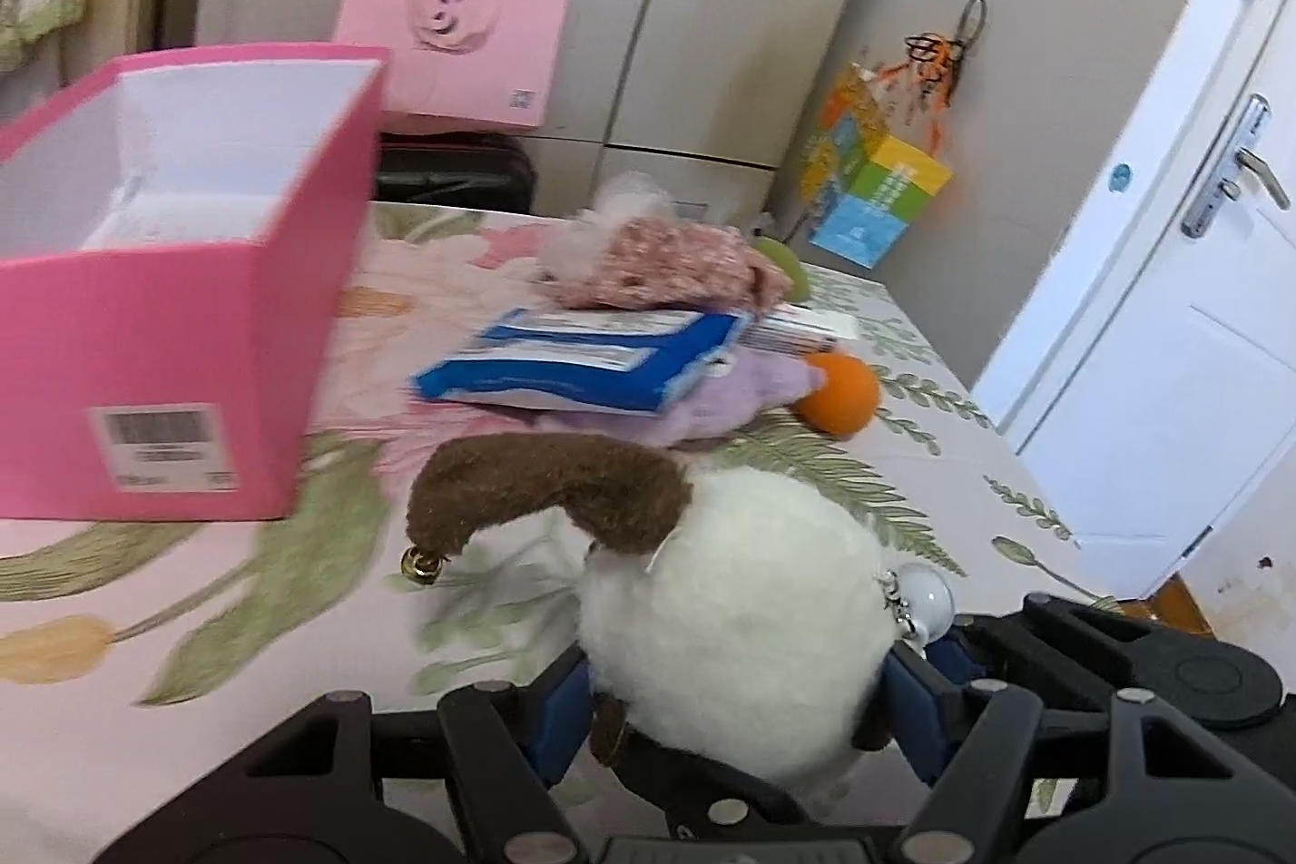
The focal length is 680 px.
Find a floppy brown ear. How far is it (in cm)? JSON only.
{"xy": [627, 495], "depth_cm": 11.0}
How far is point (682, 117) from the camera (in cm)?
83.9
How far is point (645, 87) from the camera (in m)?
0.784
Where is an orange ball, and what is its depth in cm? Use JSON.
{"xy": [844, 404], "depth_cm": 27.8}
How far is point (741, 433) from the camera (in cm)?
27.1
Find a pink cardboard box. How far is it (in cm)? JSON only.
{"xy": [209, 310], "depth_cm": 10.8}
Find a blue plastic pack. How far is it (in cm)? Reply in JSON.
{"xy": [633, 363], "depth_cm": 20.1}
